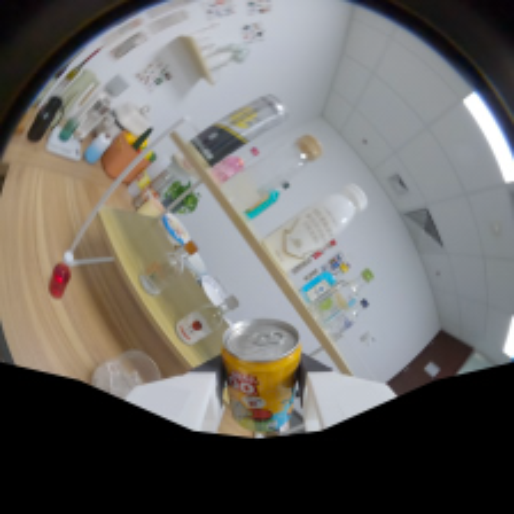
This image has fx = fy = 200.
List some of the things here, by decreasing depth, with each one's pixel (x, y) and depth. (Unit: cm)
1. green potted plant: [189, 203], 139.5 cm
2. orange pen holder: [120, 154], 53.3 cm
3. clear glass bottle: [205, 320], 24.5 cm
4. clear glass bottle: [157, 274], 24.2 cm
5. glass bottle with cork: [260, 184], 23.5 cm
6. clear glass bottle: [274, 175], 23.3 cm
7. clear glass bottle: [343, 297], 22.8 cm
8. black and silver can: [232, 131], 22.7 cm
9. white plastic bottle: [313, 228], 22.5 cm
10. wooden shelf: [200, 166], 21.6 cm
11. clear plastic cup: [120, 375], 15.1 cm

